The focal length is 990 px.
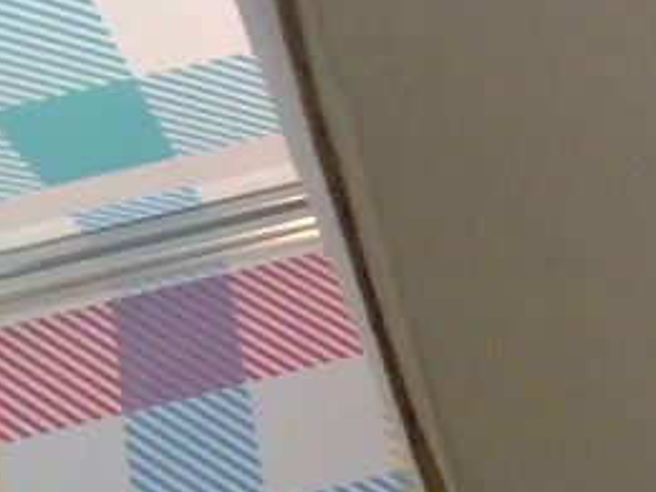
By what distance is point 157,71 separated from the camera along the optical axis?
1.996 ft

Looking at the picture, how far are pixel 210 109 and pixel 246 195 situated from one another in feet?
0.35

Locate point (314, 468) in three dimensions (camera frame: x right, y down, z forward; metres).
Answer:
(-0.008, 0.149, 0.671)

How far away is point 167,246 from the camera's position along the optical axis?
0.74 meters

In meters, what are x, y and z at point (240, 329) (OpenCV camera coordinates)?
(-0.060, 0.060, 0.725)

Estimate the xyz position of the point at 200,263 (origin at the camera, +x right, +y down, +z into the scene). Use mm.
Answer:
(-91, 13, 748)

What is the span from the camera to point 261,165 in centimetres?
71.1

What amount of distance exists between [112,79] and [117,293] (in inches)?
7.78

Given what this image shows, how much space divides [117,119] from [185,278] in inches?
5.90

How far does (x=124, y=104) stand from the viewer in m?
0.63

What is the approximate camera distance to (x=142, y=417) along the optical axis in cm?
70.7

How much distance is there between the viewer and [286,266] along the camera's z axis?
0.74 m

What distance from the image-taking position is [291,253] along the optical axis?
0.74 meters

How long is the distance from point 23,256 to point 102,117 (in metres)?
0.16

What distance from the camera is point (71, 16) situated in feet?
1.83

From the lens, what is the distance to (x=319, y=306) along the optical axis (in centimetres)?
72.3
